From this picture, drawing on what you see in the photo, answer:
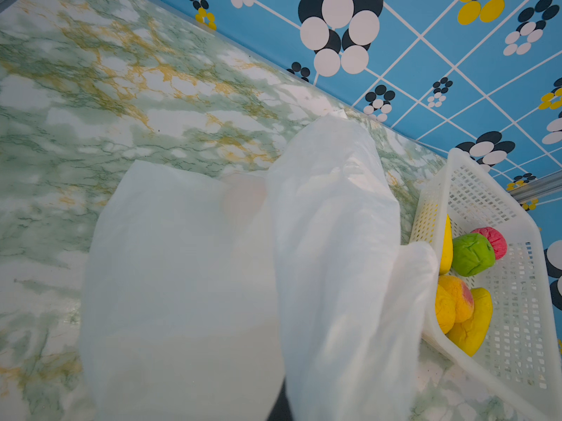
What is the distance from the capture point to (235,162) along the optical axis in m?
0.359

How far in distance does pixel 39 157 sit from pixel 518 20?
2.271 ft

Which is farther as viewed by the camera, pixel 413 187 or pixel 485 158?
pixel 485 158

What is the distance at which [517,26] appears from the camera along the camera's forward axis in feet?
1.079

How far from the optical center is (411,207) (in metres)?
0.458

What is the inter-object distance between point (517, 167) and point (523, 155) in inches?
1.91

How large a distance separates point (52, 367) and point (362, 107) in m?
0.597

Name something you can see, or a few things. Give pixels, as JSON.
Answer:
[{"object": "bag", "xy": [179, 273]}]

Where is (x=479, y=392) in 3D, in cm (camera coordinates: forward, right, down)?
(36.9, 33.2, 28.6)

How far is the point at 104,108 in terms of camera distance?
322mm

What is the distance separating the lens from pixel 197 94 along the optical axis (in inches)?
14.74

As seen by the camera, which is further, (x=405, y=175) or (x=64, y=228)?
(x=405, y=175)

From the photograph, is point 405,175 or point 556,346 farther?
point 405,175

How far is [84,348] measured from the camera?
0.248 m

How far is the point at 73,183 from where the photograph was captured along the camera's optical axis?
0.287 metres

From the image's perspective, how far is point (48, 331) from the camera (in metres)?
0.246

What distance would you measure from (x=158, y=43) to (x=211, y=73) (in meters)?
0.083

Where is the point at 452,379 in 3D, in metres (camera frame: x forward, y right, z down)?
(0.362, 0.278, 0.255)
